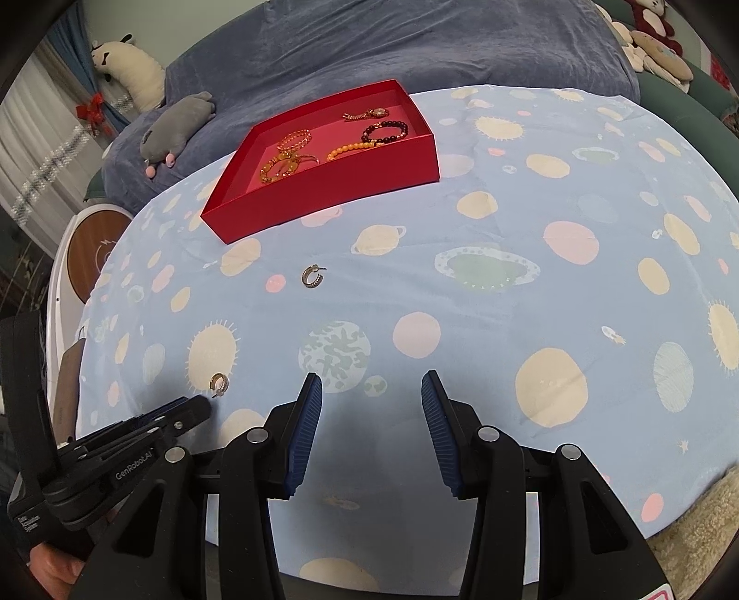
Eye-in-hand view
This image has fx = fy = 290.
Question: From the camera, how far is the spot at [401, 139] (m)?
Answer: Around 0.295 meters.

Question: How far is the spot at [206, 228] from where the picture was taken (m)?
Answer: Depth: 0.325 meters.

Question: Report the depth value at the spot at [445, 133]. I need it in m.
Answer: I'd estimate 0.285 meters.

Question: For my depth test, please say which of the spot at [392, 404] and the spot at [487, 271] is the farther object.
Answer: The spot at [487, 271], by depth.

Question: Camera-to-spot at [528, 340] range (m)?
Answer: Estimated at 0.151 meters.

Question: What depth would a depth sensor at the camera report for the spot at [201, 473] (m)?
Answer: Roughly 0.063 meters from the viewpoint.

